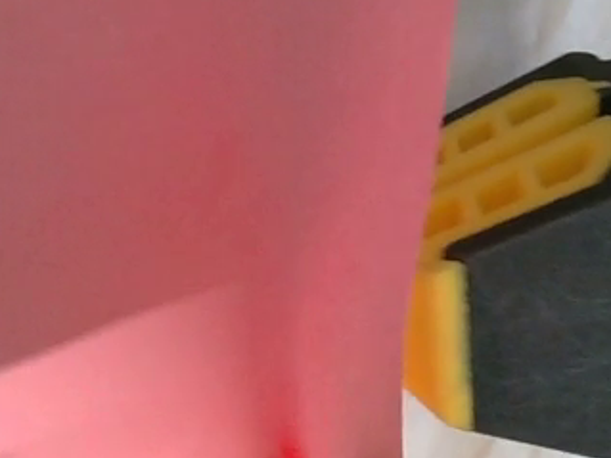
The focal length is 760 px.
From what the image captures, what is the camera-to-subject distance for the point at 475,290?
11.4cm

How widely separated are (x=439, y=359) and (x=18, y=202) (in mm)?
72

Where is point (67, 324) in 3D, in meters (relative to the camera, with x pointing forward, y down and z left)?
(0.131, 0.016, 0.040)

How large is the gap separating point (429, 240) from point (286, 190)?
4.2 cm

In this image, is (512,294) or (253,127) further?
(253,127)

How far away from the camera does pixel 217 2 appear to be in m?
0.142

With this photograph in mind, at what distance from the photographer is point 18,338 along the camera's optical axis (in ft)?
0.415

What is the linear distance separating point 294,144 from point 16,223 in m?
0.056

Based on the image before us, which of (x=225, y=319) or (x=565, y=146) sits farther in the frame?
(x=225, y=319)

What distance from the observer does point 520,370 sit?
12.0 centimetres

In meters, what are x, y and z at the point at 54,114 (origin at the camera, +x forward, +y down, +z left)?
(0.126, -0.018, 0.040)

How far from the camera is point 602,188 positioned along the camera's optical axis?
4.27 inches

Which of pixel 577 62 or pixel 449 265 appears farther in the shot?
pixel 577 62

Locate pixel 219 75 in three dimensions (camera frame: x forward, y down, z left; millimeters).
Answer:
(144, -29, 16)

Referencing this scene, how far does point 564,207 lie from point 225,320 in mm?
71

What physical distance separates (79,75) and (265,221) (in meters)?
0.045

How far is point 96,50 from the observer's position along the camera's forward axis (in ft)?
0.423

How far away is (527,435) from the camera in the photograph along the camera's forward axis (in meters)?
0.127

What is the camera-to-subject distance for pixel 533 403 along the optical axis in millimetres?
123

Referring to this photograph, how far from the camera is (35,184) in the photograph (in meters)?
0.126
